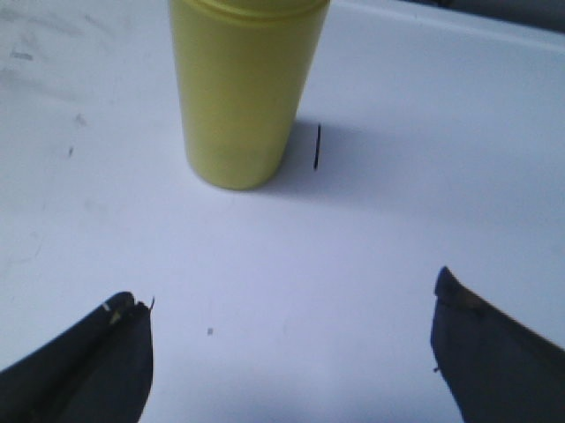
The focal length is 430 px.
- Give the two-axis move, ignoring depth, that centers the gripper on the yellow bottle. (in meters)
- left: 0.016 m, up: 0.066 m
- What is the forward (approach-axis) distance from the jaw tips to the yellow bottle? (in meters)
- 0.068 m
